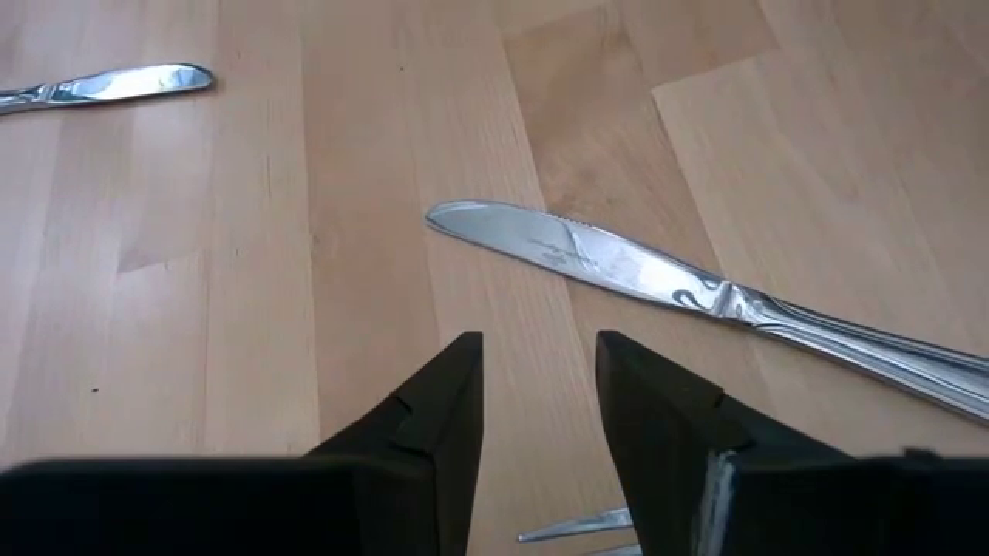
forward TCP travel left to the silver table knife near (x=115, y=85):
18 centimetres
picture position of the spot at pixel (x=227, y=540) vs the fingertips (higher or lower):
lower
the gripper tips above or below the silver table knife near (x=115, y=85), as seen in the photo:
below
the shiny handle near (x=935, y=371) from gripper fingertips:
11 centimetres
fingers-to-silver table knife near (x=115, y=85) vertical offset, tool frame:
6 centimetres up
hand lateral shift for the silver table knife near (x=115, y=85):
21 centimetres left
